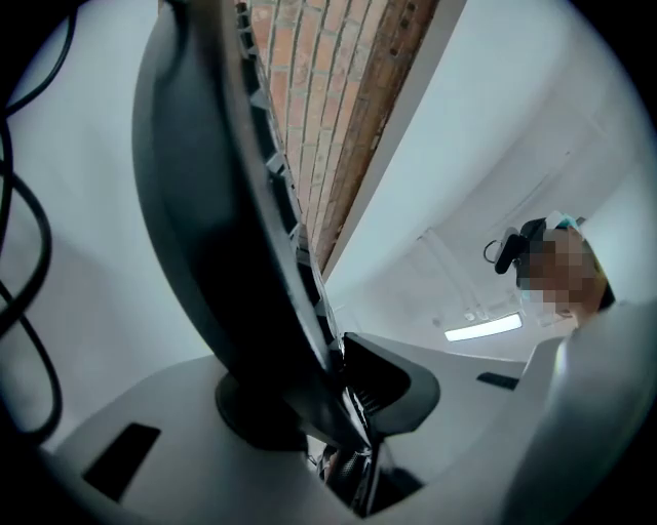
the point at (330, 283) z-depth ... 5.9 feet
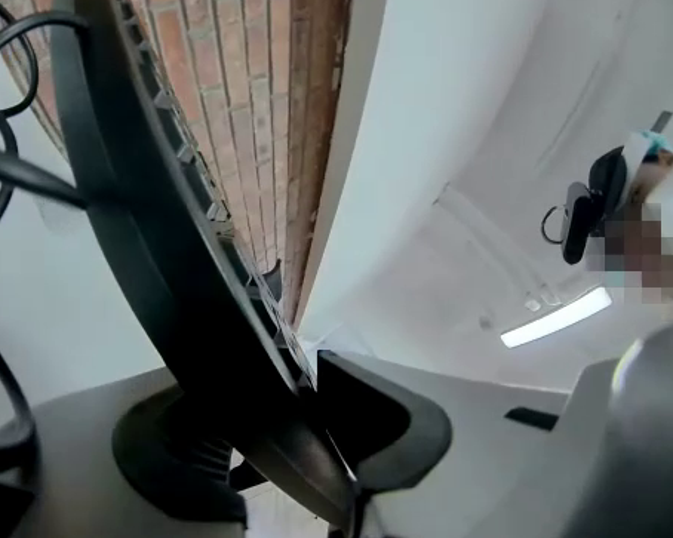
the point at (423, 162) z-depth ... 3.5 feet
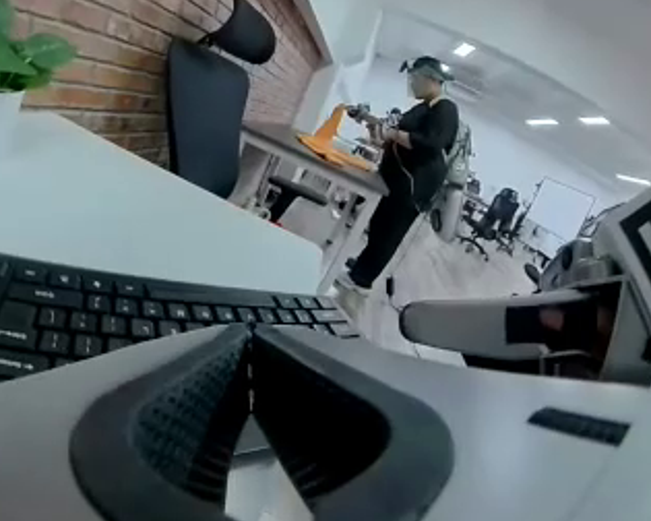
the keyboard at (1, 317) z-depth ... 0.4 feet
